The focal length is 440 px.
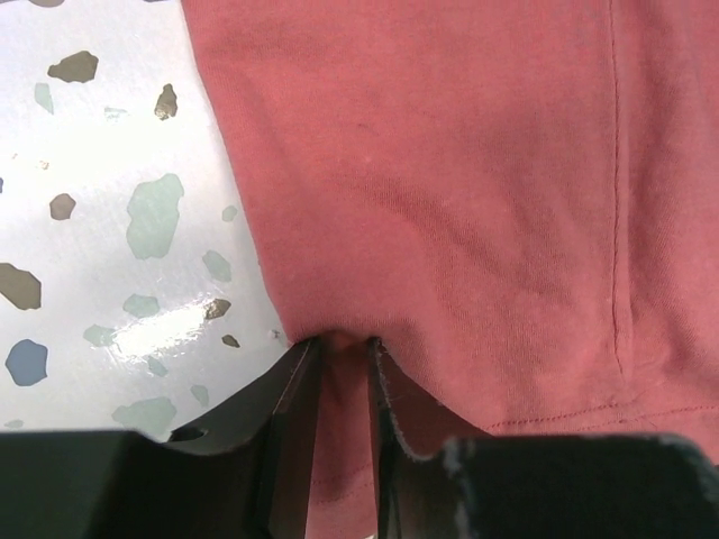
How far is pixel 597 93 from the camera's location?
15.1 centimetres

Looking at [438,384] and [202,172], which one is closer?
[202,172]

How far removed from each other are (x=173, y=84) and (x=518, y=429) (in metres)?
0.170

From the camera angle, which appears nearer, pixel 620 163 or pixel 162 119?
pixel 162 119

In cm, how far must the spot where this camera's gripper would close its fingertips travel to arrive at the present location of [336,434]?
3.6

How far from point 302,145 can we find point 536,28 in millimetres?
86

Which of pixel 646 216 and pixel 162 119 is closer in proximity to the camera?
pixel 162 119

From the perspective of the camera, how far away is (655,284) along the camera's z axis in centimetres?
16.5

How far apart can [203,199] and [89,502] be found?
117 millimetres

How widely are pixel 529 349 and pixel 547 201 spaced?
55mm

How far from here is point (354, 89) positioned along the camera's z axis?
136 mm

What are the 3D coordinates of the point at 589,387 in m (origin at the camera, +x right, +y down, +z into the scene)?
(0.088, 0.045, 0.171)

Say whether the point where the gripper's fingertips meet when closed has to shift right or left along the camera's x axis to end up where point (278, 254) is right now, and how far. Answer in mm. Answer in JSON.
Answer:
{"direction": "left", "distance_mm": 20}

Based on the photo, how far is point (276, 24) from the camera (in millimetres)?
128

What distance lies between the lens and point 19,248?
0.130 metres

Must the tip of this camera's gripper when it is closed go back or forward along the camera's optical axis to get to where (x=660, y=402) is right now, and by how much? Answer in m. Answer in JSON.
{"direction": "forward", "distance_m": 0.030}

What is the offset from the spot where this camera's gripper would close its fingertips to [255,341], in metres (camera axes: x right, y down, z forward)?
(-0.030, -0.001, 0.001)

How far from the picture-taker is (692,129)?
154 millimetres

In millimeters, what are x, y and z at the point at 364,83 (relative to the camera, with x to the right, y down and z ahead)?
(-1, -59, 136)

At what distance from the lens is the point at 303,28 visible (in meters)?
0.130

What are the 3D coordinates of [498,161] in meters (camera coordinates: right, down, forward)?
(0.045, -0.038, 0.149)

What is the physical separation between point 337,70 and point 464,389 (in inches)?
4.70

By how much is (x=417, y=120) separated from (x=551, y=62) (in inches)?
1.99

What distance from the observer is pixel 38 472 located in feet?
0.102

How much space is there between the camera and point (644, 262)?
0.536ft
